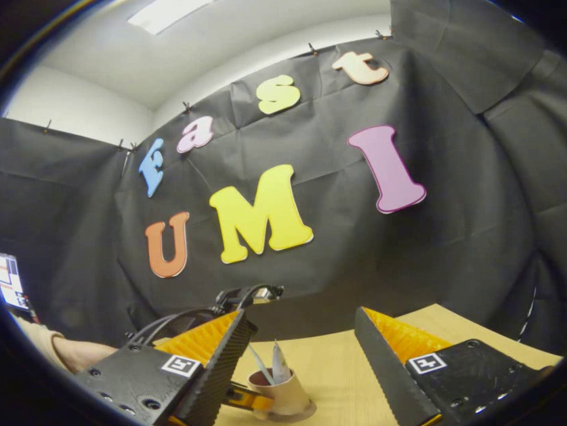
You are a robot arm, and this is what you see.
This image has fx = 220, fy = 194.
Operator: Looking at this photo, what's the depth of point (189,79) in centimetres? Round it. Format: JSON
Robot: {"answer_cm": 225}
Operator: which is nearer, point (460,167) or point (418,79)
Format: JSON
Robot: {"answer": "point (460,167)"}
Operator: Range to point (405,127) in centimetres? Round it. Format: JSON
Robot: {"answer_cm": 55}
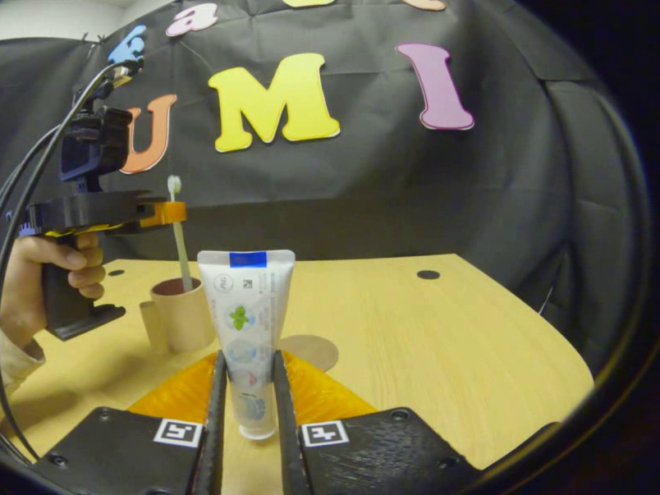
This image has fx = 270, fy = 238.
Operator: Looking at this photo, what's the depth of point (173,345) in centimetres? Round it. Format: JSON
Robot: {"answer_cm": 27}
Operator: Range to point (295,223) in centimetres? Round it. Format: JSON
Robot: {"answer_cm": 63}
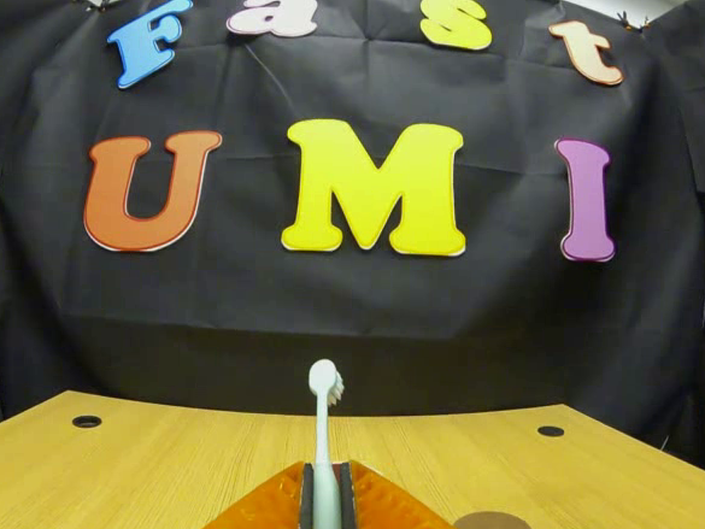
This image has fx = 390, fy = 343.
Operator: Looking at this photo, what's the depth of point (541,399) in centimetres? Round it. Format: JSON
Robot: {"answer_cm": 67}
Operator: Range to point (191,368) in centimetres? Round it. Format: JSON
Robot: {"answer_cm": 61}
